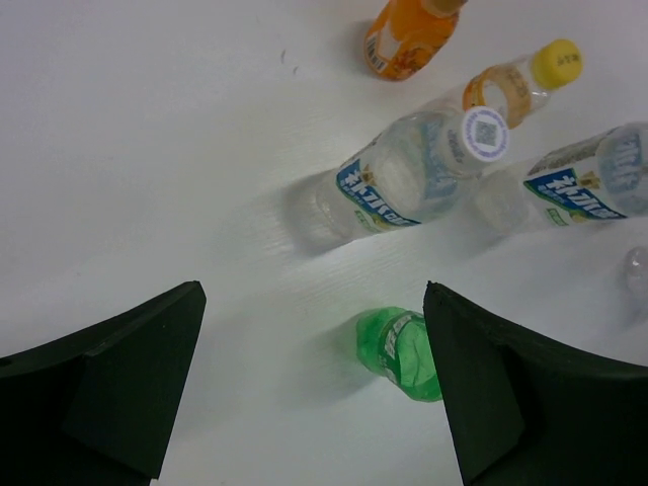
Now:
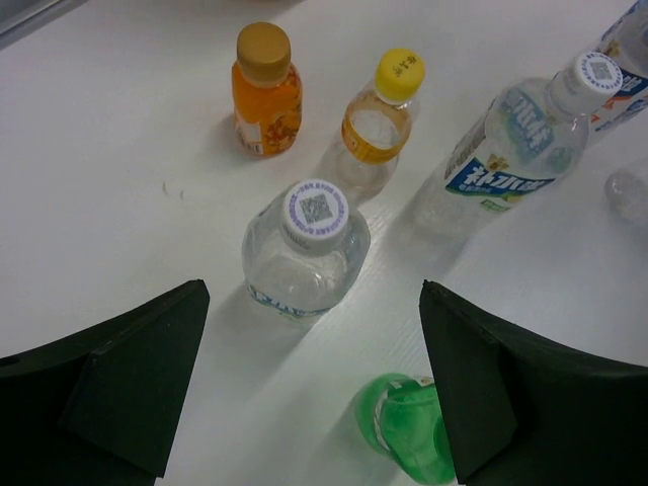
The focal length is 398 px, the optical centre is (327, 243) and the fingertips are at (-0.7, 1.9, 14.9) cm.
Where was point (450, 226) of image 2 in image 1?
[500, 217]
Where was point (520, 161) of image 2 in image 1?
[607, 189]
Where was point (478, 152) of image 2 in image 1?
[578, 165]
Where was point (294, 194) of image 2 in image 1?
[475, 113]
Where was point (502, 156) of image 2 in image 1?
[599, 177]
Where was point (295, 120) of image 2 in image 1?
[424, 59]
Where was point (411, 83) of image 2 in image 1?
[564, 77]
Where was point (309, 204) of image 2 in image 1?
[482, 127]
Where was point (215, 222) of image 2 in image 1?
[314, 111]
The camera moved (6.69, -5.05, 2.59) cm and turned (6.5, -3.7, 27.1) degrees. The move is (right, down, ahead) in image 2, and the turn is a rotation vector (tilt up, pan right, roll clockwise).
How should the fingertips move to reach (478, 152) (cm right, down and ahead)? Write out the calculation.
In image 1: (578, 165)
Lens distortion: small
Without the rotation = (578, 165) rotated by (-6.5, 3.7, -27.1) degrees = (551, 96)
Parallax in x = 551 - 478 = 73 px
Pixels from centre = 551 - 327 = 224 px
Depth = (focal length × move right - pixels from centre × move ahead) / parallax = (398 × 6.69 - 224 × 2.59) / 73 = (2662.62 - 580.16) / 73 = 2082.46 / 73 = 28.5 cm
Right of the camera = (x - centre x) × depth / focal length = (478 - 327) × 28.5 / 398 = 10.8 cm
Down from the camera = (y - centre y) × depth / focal length = (152 - 243) × 28.5 / 398 = -6.5 cm
From the fingertips = (right, down, depth) - fingertips = (10.8, -6.5, 28.5) - (-0.7, 1.9, 14.9) = (11.5, -8.4, 13.6) cm
Would the fingertips close on that exact spot? no
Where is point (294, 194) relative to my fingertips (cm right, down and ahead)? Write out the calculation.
In image 1: (475, 113)
Lens distortion: small
Without the rotation = (475, 113) rotated by (-6.5, 3.7, -27.1) degrees = (433, 100)
Parallax in x = 433 - 294 = 139 px
Pixels from centre = 433 - 327 = 106 px
Depth = (focal length × move right - pixels from centre × move ahead) / parallax = (398 × 6.69 - 106 × 2.59) / 139 = (2662.62 - 274.54) / 139 = 2388.08 / 139 = 17.2 cm
Right of the camera = (x - centre x) × depth / focal length = (294 - 327) × 17.2 / 398 = -1.4 cm
Down from the camera = (y - centre y) × depth / focal length = (194 - 243) × 17.2 / 398 = -2.1 cm
From the fingertips = (right, down, depth) - fingertips = (-1.4, -2.1, 17.2) - (-0.7, 1.9, 14.9) = (-0.7, -4.0, 2.3) cm
Would the fingertips close on that exact spot? no
